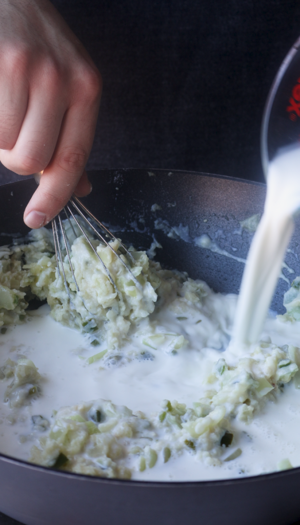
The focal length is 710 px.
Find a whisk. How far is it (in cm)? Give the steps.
Pixel: (101, 236)
Edges: (58, 214), (141, 290)
Apparent size = √((141 - 58)² + (290 - 214)²) = 113 px
Actual size ≈ 7.5 cm
Distance from the camera = focal length × actual size / apparent size = 710 × 7.5 / 113 = 47.1 cm
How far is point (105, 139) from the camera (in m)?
0.575
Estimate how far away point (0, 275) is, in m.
0.470
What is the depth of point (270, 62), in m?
0.543
